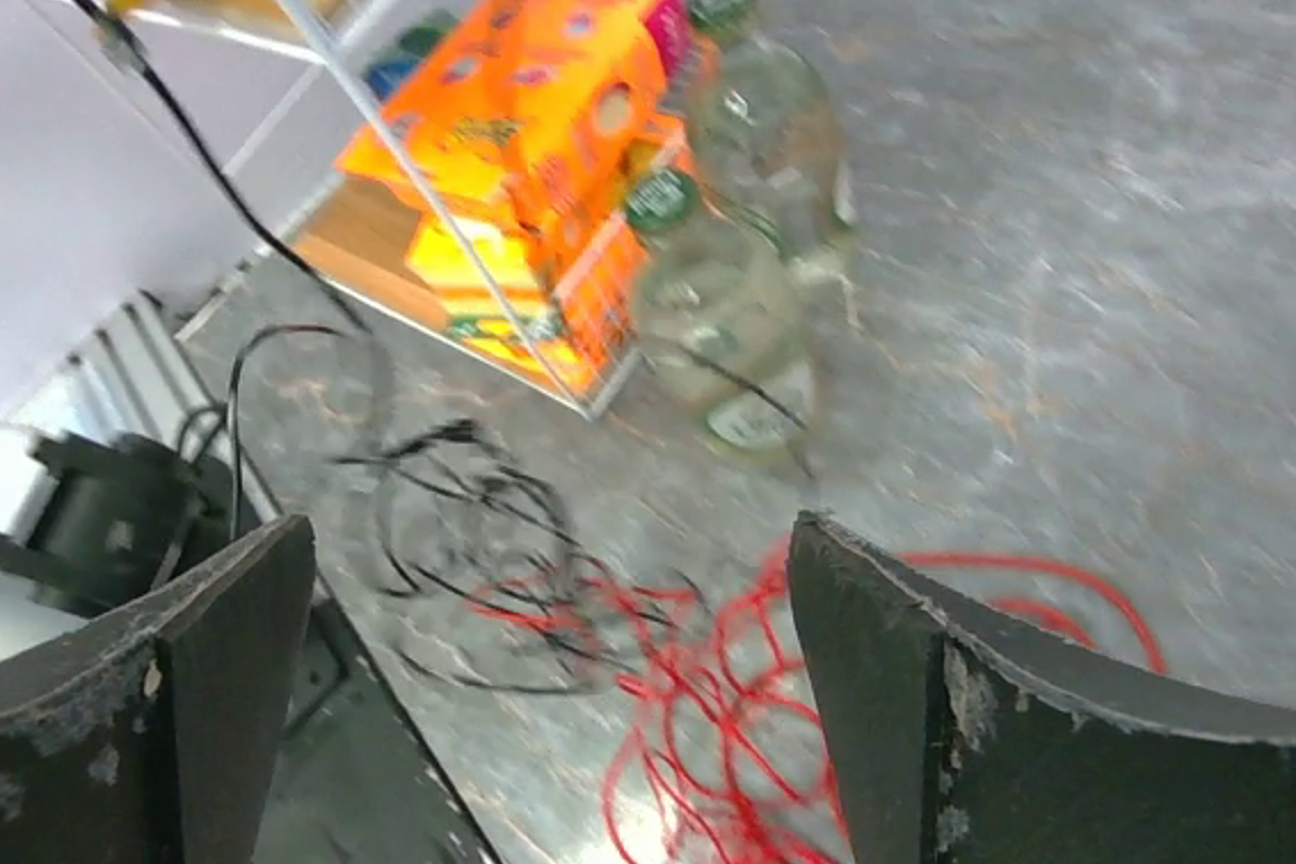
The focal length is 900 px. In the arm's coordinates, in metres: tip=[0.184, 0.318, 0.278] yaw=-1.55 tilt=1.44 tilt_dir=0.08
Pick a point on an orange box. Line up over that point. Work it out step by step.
Orange box: pixel (522, 110)
Where the gripper would land: (818, 788)
Offset right in the picture ≈ -0.060 m
Offset up in the picture ≈ 0.259 m
Picture right, in the arm's axes = (cos(yaw), sin(yaw)) = (cos(-1.55), sin(-1.55)) = (0.021, -1.000)
Picture up, in the arm's axes = (-sin(yaw), cos(yaw)) = (1.000, 0.021)
Move = offset right × picture right + offset up × picture up = -0.060 × (0.021, -1.000) + 0.259 × (1.000, 0.021) = (0.258, 0.065) m
Target = tip + move = (0.184, 0.318) + (0.258, 0.065) = (0.442, 0.383) m
Distance to move = √(0.258² + 0.065²) = 0.266 m
Lined up before the move (within 0.02 m)? 0.266 ≥ 0.02, so no
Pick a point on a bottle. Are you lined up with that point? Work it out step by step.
Bottle: pixel (714, 298)
Where the gripper would land: (818, 788)
Offset right in the picture ≈ 0.007 m, after correcting for the viewing angle (in raw pixels, the point is left of the landing spot)
Offset up in the picture ≈ 0.154 m
Picture right, in the arm's axes = (cos(yaw), sin(yaw)) = (cos(-1.55), sin(-1.55)) = (0.021, -1.000)
Picture up, in the arm's axes = (-sin(yaw), cos(yaw)) = (1.000, 0.021)
Move = offset right × picture right + offset up × picture up = 0.007 × (0.021, -1.000) + 0.154 × (1.000, 0.021) = (0.154, -0.004) m
Target = tip + move = (0.184, 0.318) + (0.154, -0.004) = (0.338, 0.314) m
Distance to move = √(0.154² + (-0.004)²) = 0.154 m
Lined up (within 0.02 m)? 0.154 ≥ 0.02, so no
